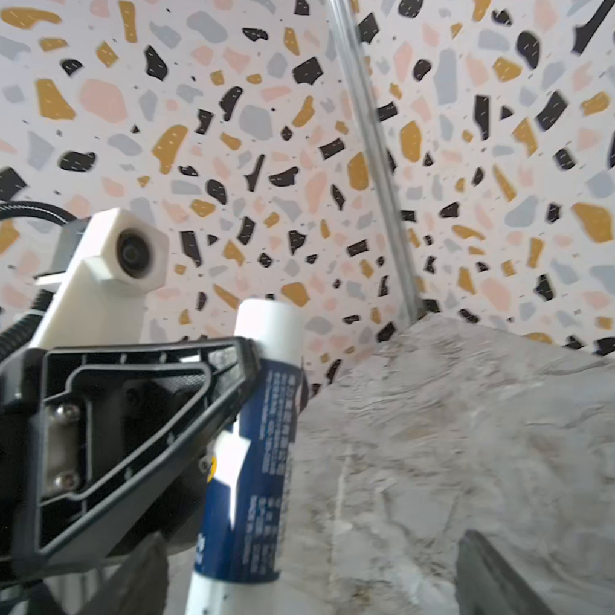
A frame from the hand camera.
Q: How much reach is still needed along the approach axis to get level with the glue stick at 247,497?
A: Approximately 1.9cm.
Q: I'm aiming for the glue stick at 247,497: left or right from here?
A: I'd say left.
